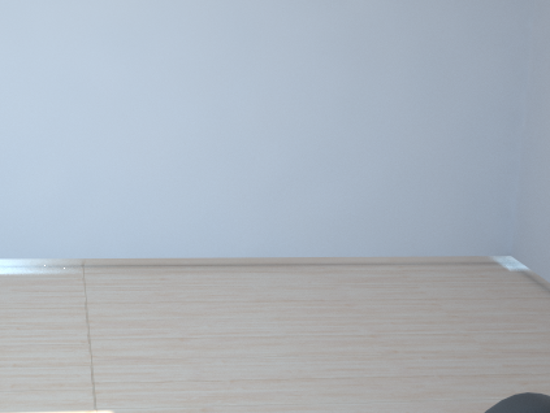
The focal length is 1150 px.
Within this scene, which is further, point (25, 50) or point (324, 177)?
point (324, 177)

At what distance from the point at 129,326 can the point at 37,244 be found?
1.06 meters

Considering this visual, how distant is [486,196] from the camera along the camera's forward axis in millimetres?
6227

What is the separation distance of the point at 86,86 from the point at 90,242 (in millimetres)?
803

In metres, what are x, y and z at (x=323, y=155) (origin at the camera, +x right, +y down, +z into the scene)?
(0.25, -0.27, 6.01)

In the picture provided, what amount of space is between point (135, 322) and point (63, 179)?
107 centimetres

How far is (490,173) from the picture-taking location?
20.3 ft

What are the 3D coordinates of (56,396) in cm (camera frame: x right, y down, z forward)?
(-80, 70, 419)

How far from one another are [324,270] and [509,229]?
1059 millimetres

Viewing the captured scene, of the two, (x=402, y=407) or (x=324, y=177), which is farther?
(x=324, y=177)

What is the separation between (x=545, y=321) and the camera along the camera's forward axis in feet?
17.6

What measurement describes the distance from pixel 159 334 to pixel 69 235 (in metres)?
1.16

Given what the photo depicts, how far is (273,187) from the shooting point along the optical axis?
5995 mm

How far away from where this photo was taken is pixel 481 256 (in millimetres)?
6299

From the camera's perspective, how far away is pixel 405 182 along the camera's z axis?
612 cm

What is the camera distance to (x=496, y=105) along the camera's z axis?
6.12 meters

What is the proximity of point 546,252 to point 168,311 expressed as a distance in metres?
1.97

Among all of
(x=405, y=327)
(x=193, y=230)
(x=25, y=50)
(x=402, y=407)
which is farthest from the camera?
(x=193, y=230)

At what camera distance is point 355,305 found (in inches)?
215

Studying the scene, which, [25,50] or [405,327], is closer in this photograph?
[405,327]

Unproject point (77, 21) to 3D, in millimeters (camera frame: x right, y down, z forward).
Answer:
(-970, -909, 5622)

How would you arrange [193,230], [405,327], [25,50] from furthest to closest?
1. [193,230]
2. [25,50]
3. [405,327]

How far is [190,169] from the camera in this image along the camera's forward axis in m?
5.89
